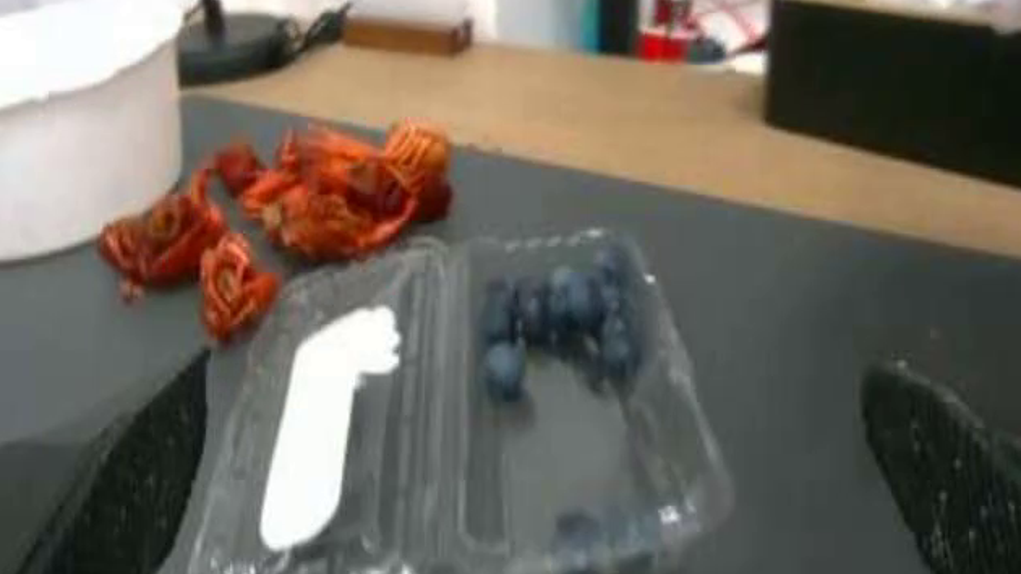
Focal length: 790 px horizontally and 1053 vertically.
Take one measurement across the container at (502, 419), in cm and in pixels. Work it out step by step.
Real size ≈ 23.3 cm
Edges: (217, 455), (696, 396)
Apparent size = √((696 - 217)² + (455 - 396)²) = 483 px
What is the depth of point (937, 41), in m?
0.539
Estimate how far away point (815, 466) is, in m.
0.344
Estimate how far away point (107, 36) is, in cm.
64.7
